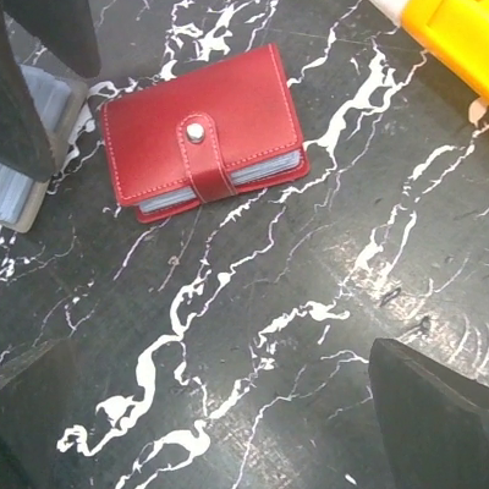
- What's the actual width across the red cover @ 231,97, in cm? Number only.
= 7
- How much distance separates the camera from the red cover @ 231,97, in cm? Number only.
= 28
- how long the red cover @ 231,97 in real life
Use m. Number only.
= 0.10
